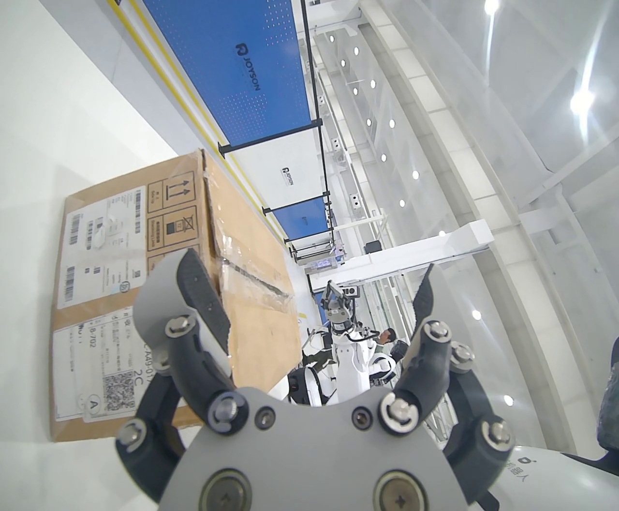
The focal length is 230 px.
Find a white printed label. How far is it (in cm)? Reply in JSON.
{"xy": [102, 362], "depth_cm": 16.4}
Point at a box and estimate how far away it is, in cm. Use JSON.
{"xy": [123, 224], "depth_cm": 20.0}
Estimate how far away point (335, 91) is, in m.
7.252
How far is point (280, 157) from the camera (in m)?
2.789
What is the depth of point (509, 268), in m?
4.415
